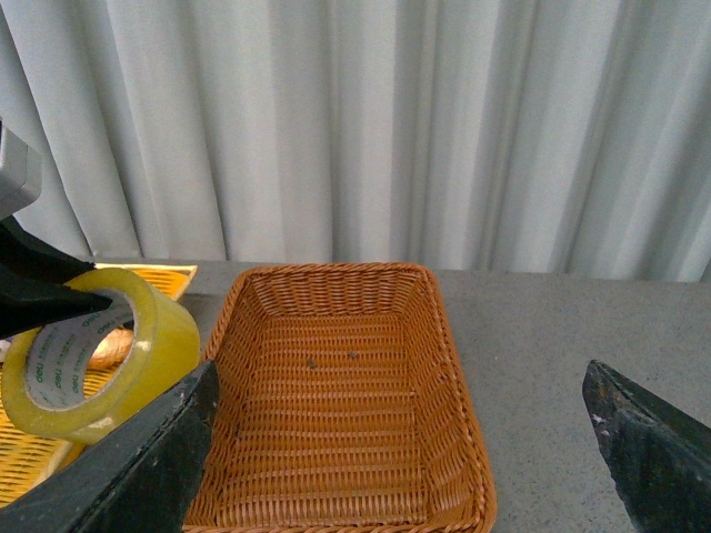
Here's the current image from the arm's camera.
Input: Check the wrist cam and decide if the hand goes up or down to aim at the brown basket @ x=347, y=428.
(A) down
(B) up
Output: (A) down
Input: Is the brown basket @ x=347, y=428 beyond where the jaws end up after a 9 cm advance along their pointing direction?
(A) No
(B) Yes
Output: (B) Yes
Input: gripper has to go left to reach the brown basket @ x=347, y=428?
(A) No
(B) Yes
Output: (B) Yes
